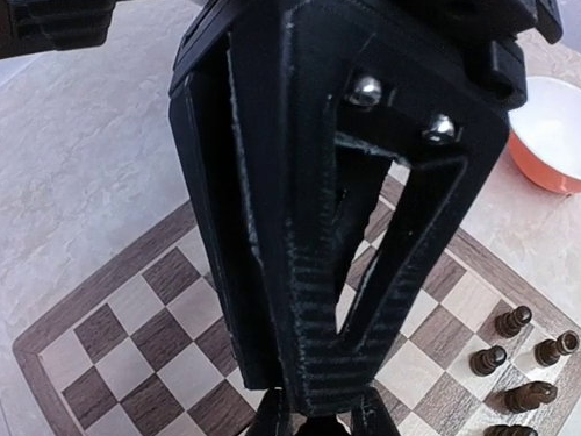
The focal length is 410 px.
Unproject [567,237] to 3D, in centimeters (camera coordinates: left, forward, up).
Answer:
(-22.4, 28.0, -1.8)

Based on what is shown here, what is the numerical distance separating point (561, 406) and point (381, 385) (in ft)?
0.384

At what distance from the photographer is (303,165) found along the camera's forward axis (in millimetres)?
60

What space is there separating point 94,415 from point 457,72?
25.3cm

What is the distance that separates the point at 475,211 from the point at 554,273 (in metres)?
0.081

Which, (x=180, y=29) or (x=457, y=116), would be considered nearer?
(x=457, y=116)

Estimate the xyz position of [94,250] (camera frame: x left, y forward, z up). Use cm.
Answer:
(15.5, 30.0, -2.7)

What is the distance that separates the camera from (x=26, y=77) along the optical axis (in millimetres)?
437

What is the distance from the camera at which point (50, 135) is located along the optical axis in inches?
14.65

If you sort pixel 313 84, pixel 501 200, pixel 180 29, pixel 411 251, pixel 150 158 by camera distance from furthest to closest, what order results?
1. pixel 180 29
2. pixel 150 158
3. pixel 501 200
4. pixel 411 251
5. pixel 313 84

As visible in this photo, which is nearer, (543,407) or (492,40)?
(492,40)

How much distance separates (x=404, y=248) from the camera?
8.0 cm

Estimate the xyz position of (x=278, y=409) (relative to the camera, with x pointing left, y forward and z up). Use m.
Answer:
(0.003, 0.082, -0.041)

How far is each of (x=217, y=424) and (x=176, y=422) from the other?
25 mm

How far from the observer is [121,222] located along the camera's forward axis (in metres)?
0.312

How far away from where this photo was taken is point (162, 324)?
0.789 ft

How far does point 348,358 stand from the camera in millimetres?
76

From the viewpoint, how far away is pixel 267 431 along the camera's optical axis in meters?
0.074

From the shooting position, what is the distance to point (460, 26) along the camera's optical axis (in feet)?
0.226

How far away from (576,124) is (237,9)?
36.1 centimetres

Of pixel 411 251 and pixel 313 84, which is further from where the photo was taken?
pixel 411 251

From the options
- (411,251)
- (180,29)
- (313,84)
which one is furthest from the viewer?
(180,29)

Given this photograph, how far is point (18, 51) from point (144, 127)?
1.022 feet
